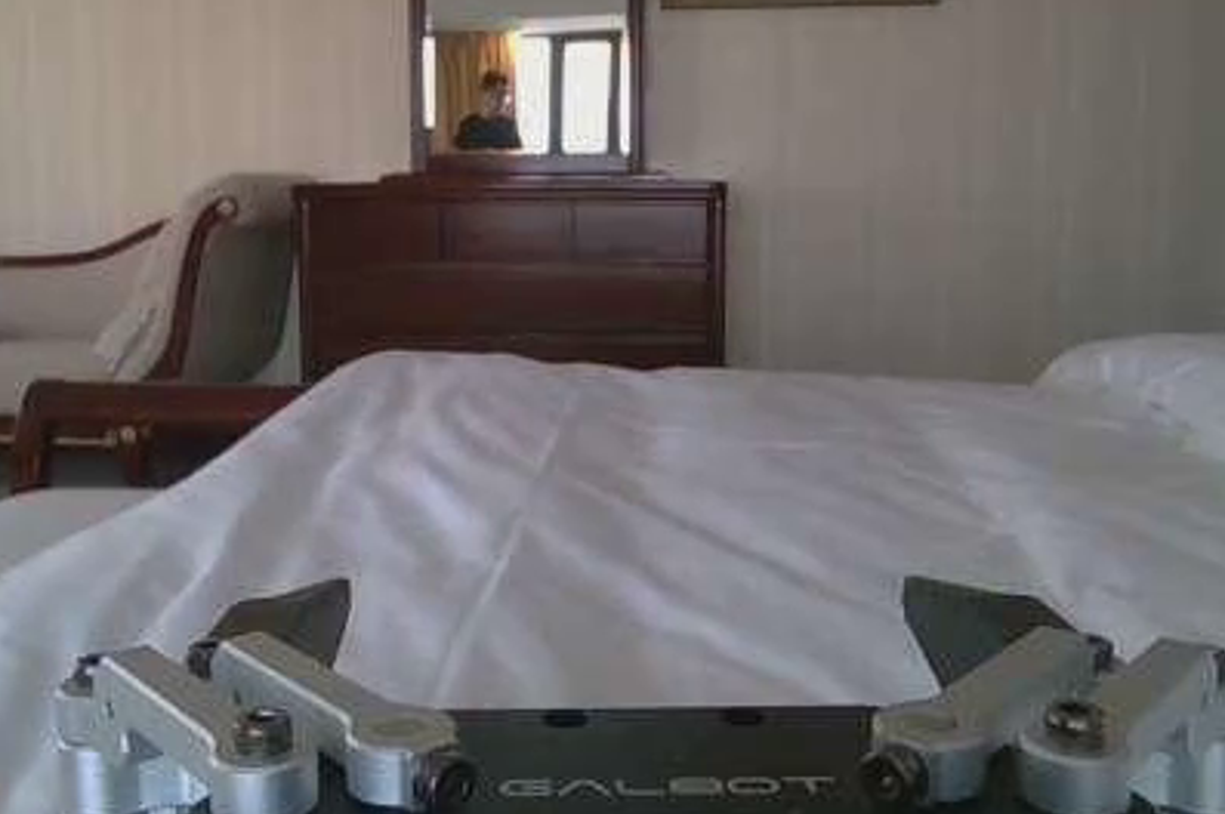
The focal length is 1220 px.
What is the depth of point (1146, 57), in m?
3.431
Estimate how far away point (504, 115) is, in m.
3.605
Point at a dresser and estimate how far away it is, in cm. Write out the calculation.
Pixel: (513, 275)
Opposite edges: (297, 270), (723, 257)
Size in pixels = sqrt((723 - 297)**2 + (270 - 257)**2) = 426 px
Actual size ~ 113.3 cm
Distance from the camera = focal length * actual size / size in pixels = 1220 * 113.3 / 426 = 324.5 cm
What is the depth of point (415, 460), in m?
1.138
